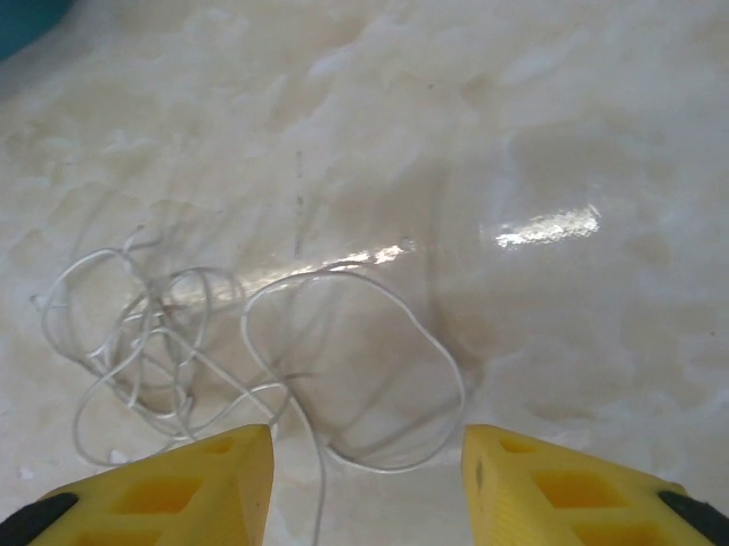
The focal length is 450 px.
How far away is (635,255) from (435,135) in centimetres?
7.9

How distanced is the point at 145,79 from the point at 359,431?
15.9 centimetres

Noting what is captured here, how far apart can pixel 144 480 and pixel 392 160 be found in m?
0.12

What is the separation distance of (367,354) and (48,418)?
0.14m

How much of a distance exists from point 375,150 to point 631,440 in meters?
0.14

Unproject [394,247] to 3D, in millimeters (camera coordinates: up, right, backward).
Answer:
(11, 11, -162)

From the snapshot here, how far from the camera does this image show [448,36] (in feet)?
0.50

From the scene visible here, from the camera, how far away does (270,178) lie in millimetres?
167

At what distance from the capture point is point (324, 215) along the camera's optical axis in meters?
0.17

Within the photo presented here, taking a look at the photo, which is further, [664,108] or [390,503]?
[390,503]

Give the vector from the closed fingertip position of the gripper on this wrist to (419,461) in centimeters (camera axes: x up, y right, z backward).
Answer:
(-3.3, 2.0, -7.4)

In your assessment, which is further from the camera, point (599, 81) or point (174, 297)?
point (174, 297)

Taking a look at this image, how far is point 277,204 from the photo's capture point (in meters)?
0.17

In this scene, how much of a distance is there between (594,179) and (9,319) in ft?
0.78

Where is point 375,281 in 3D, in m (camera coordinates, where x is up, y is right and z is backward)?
(-0.001, 0.004, -0.164)

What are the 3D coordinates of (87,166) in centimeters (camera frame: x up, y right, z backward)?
(4.5, -11.2, -17.8)

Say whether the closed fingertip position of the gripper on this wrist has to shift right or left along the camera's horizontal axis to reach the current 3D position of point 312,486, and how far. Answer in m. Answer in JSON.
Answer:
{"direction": "left", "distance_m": 0.021}

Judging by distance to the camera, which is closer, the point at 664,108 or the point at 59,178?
the point at 664,108

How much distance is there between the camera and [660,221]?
14.7 cm

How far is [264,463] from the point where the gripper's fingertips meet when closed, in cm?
2.1

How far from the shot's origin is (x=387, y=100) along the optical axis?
158mm

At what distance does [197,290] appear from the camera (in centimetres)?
17.5

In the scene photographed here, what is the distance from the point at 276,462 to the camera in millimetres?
176

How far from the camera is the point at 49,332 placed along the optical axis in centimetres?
18.8

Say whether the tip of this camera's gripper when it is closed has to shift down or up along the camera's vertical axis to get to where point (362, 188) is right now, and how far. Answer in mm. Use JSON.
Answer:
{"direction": "up", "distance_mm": 68}
